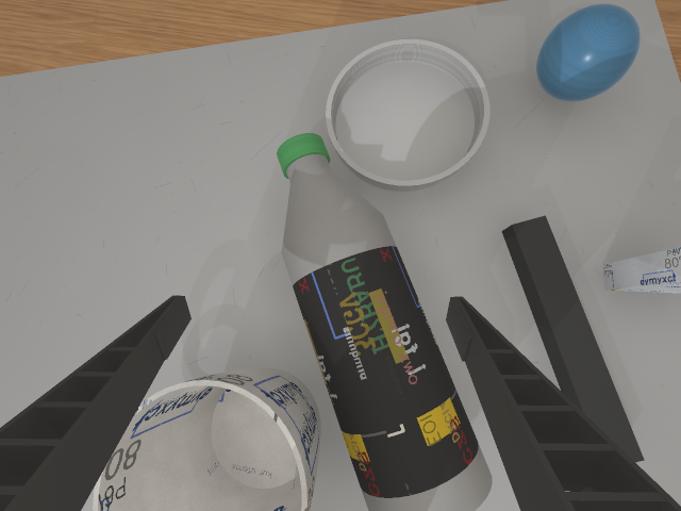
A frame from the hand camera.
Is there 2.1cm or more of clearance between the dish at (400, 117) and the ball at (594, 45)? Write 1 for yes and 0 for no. 1
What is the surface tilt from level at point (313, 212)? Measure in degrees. 27
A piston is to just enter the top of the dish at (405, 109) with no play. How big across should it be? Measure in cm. 9.8
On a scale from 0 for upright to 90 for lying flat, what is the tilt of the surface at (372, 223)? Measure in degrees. 45
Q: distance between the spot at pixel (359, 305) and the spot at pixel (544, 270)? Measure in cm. 11.8
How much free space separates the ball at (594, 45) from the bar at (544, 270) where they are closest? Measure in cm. 7.8
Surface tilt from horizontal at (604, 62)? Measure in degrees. 49
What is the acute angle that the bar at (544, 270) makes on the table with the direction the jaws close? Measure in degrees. 75
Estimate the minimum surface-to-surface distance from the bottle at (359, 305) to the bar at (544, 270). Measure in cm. 6.2
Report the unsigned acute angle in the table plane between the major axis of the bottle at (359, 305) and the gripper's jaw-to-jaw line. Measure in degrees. 69
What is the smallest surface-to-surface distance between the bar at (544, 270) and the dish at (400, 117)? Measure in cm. 4.6
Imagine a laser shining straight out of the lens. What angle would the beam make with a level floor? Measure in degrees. 78
